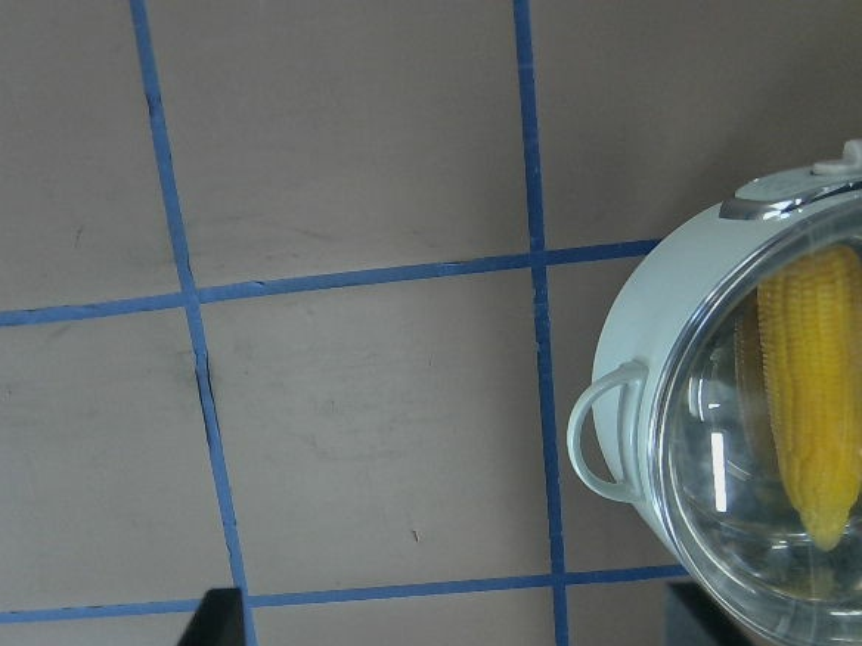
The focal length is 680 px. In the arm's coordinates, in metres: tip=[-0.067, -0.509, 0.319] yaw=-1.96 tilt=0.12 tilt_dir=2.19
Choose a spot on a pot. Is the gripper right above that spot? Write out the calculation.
Pot: at (641, 325)
Spot straight below the gripper: (442, 343)
Error right in the image: about 0.107 m
Error up in the image: about 0.028 m
Image right, in the arm's axes = (cos(yaw), sin(yaw)) = (cos(-1.96), sin(-1.96)) = (-0.379, -0.925)
Image up, in the arm's axes = (-sin(yaw), cos(yaw)) = (0.925, -0.379)
Move = error right * image right + error up * image up = 0.107 * (-0.379, -0.925) + 0.028 * (0.925, -0.379) = (-0.015, -0.110) m
New position = tip + move = (-0.067, -0.509) + (-0.015, -0.110) = (-0.082, -0.619) m
Length of the move = sqrt((-0.015)^2 + (-0.110)^2) = 0.111 m
Lined up (within 0.02 m)? 0.111 >= 0.02, so no
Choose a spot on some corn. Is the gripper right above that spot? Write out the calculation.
Corn: at (814, 382)
Spot straight below the gripper: (442, 343)
Error right in the image: about 0.202 m
Error up in the image: about -0.003 m
Image right, in the arm's axes = (cos(yaw), sin(yaw)) = (cos(-1.96), sin(-1.96)) = (-0.379, -0.925)
Image up, in the arm's axes = (-sin(yaw), cos(yaw)) = (0.925, -0.379)
Move = error right * image right + error up * image up = 0.202 * (-0.379, -0.925) + (-0.003) * (0.925, -0.379) = (-0.079, -0.186) m
New position = tip + move = (-0.067, -0.509) + (-0.079, -0.186) = (-0.146, -0.695) m
Length of the move = sqrt((-0.079)^2 + (-0.186)^2) = 0.202 m
Lined up (within 0.02 m)? 0.202 >= 0.02, so no
